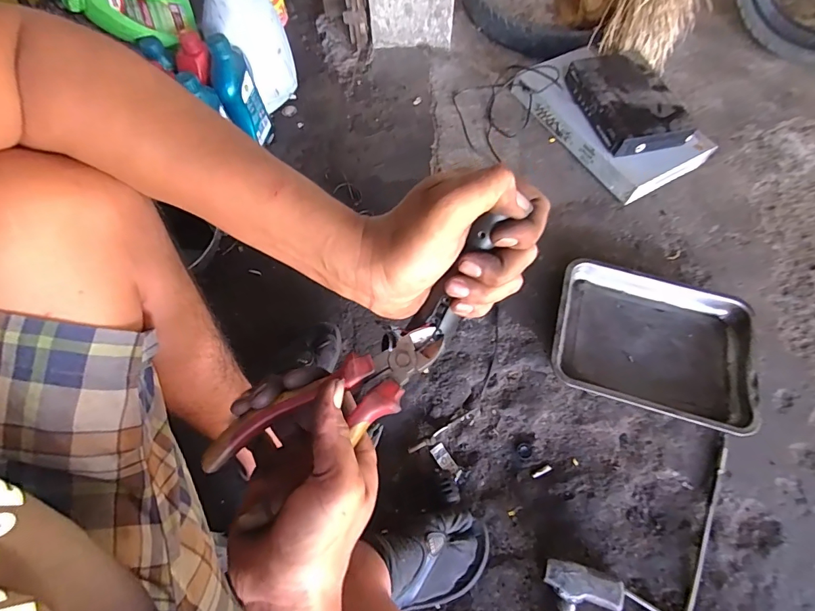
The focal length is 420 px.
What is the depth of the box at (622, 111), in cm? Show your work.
Opposite edges: (598, 56), (661, 149)
Real size ≈ 25.8 cm
Size in the image = √((661 − 598)² + (149 − 56)²) = 112 px
Depth = focal length × real size ÷ size in the image = 420 × 25.8 ÷ 112 = 96.8 cm
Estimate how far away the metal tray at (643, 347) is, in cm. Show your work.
Opposite edges: (555, 326), (757, 380)
Real size ≈ 38.8 cm
Size in the image = √((757 − 555)² + (380 − 326)²) = 209 px
Depth = focal length × real size ÷ size in the image = 420 × 38.8 ÷ 209 = 78.0 cm
